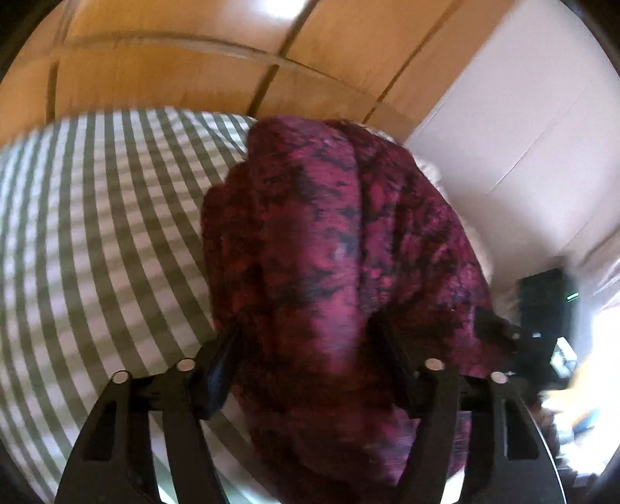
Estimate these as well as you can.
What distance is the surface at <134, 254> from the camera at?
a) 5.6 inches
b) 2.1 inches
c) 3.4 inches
a
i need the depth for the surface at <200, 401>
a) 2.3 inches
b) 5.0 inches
a
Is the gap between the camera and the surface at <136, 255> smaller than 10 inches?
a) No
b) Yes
b
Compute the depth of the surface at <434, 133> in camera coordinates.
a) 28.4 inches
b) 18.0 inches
a
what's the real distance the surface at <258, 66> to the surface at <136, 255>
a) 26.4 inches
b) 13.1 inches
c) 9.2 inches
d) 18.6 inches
b
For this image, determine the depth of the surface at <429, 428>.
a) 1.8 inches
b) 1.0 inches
a
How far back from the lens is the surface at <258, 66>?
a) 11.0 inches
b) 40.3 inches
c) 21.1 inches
a
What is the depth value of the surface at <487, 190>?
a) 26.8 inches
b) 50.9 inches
a
